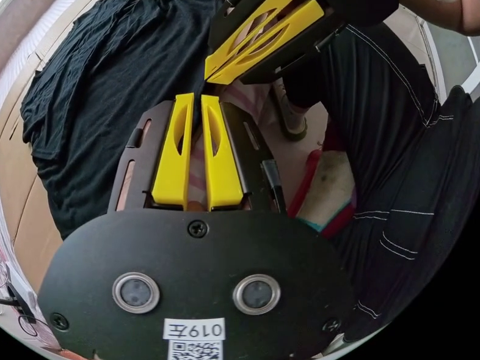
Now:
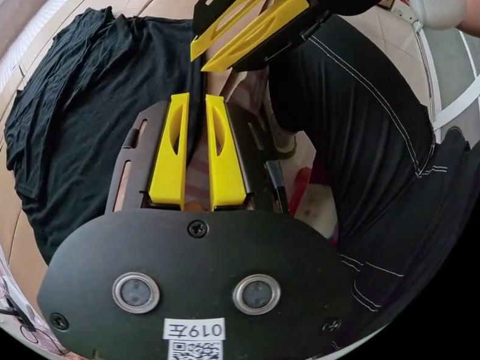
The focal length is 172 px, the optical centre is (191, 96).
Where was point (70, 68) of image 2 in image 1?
[97, 40]
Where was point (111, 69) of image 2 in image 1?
[140, 34]
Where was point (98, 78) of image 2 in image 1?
[127, 43]
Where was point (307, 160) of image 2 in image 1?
[318, 142]
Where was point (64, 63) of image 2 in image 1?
[89, 38]
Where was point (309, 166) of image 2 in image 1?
[320, 144]
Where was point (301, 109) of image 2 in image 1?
[311, 72]
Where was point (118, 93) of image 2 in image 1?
[148, 52]
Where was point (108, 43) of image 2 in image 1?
[135, 16]
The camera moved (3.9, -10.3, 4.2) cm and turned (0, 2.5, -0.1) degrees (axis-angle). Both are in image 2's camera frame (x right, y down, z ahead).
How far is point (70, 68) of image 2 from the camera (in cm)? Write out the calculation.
Same point in image 1: (97, 40)
Lens distortion: too large to triangulate
Depth by eye: about 46.7 cm
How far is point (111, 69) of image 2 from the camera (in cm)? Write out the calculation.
Same point in image 1: (140, 34)
Lens distortion: too large to triangulate
Depth by eye: about 40.0 cm
